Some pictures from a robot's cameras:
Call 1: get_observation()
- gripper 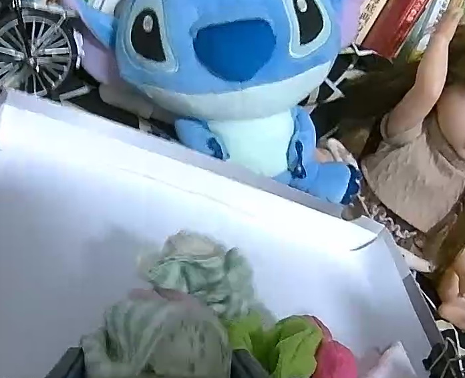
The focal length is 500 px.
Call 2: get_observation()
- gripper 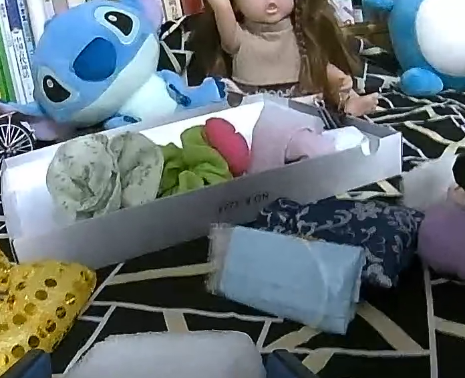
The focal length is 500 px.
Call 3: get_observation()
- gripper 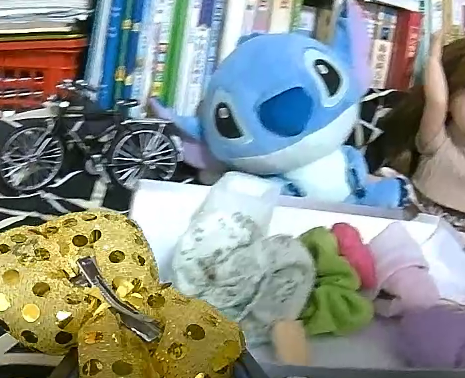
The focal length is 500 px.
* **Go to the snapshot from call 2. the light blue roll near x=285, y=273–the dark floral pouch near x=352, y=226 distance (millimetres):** 48
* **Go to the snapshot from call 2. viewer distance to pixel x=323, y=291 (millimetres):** 229
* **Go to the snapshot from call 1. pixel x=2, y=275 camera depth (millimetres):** 207
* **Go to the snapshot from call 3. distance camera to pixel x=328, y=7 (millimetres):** 537
